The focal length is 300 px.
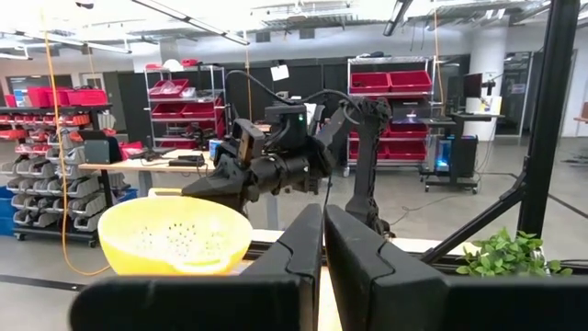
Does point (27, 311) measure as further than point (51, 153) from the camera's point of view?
No

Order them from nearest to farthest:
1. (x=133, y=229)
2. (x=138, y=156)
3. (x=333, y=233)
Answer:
(x=333, y=233) < (x=133, y=229) < (x=138, y=156)

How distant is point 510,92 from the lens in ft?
15.983

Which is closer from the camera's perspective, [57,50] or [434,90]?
[434,90]

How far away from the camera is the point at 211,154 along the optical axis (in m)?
2.422

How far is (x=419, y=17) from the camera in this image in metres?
4.740

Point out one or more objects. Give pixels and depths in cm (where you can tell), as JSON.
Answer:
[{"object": "plant", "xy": [510, 255], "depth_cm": 55.7}, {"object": "colander", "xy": [175, 236]}]

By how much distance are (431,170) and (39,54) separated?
21.907 ft

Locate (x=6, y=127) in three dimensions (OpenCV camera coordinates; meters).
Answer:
(-2.618, -0.369, 2.665)

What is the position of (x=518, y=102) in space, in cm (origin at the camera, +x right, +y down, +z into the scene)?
(367.2, -108.5, 486.7)

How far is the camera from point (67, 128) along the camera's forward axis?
7.904 feet

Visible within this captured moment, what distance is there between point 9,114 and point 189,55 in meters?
3.199

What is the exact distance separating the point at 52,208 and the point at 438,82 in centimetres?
497.7

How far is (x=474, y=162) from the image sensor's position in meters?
3.696

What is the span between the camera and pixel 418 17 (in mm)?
4795

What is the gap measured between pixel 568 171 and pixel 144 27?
7.154m

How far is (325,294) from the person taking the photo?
66.3 centimetres

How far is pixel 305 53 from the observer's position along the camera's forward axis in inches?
199.57
